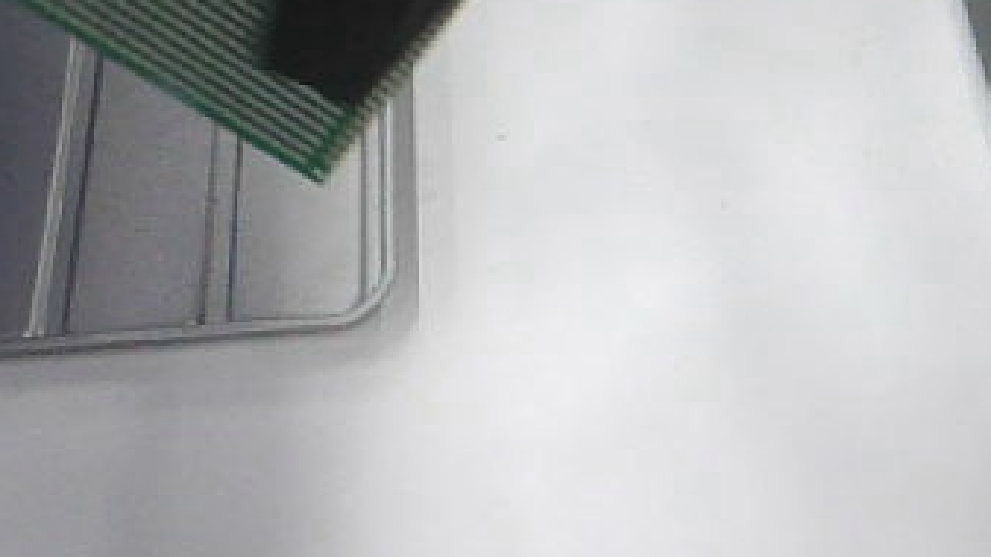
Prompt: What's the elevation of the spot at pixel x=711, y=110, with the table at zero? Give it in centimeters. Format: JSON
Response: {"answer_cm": 0.0}

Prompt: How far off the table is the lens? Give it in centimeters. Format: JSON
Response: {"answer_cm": 33.1}

